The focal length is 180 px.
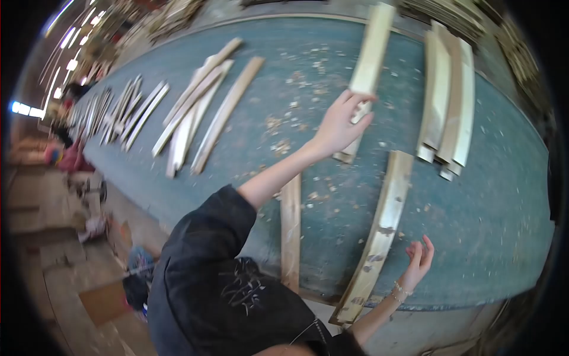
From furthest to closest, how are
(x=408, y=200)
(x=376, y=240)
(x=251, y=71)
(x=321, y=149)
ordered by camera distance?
(x=251, y=71), (x=408, y=200), (x=376, y=240), (x=321, y=149)

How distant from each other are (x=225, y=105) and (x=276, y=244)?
0.43 metres

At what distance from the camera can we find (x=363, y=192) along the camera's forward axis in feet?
1.38

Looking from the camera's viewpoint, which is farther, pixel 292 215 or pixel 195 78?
pixel 195 78

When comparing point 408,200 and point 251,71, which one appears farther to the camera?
point 251,71

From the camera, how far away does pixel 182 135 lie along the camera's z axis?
0.54 m

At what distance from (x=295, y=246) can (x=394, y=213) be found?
0.796 feet

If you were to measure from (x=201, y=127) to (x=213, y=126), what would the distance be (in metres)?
0.06

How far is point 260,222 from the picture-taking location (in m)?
0.49

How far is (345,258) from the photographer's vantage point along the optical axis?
424mm

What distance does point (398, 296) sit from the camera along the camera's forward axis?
10.02 inches

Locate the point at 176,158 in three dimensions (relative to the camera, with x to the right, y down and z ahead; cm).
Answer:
(-37.4, -7.4, 55.1)

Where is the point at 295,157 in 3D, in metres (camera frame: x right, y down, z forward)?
(0.018, -0.035, 0.296)

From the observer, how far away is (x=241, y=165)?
1.664 ft

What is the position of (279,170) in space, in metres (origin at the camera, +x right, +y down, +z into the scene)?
(-0.009, -0.016, 0.302)

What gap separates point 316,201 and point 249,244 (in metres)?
0.22

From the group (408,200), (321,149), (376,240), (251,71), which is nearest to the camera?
(321,149)

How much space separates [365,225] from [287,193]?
0.21 metres

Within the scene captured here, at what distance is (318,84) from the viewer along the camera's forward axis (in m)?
0.44

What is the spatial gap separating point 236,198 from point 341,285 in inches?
13.84

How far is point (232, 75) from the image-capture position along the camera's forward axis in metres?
0.51

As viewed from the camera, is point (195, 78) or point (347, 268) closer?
point (347, 268)

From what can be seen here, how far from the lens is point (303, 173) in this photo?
0.46 m
